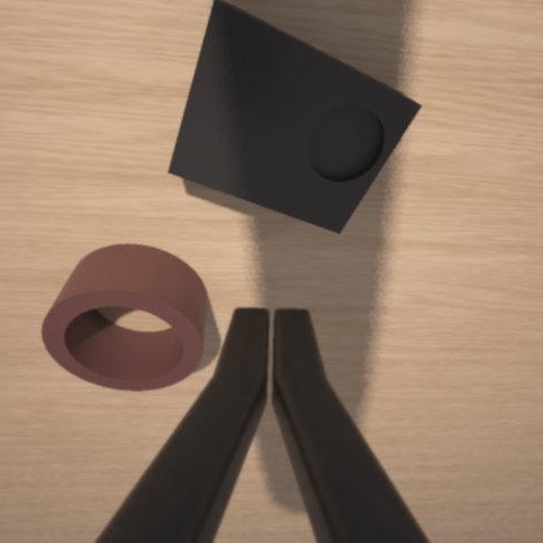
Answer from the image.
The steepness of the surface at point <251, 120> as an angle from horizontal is 0°.
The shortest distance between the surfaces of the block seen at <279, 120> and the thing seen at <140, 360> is 2.7 inches.
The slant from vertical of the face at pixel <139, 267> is 0°.
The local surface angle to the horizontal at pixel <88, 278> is 90°.
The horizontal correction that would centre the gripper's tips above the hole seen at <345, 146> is 1.8 inches.
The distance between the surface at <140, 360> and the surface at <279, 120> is 8.0 inches.
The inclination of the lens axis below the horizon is 51°.
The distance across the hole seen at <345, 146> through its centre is 1.6 inches.
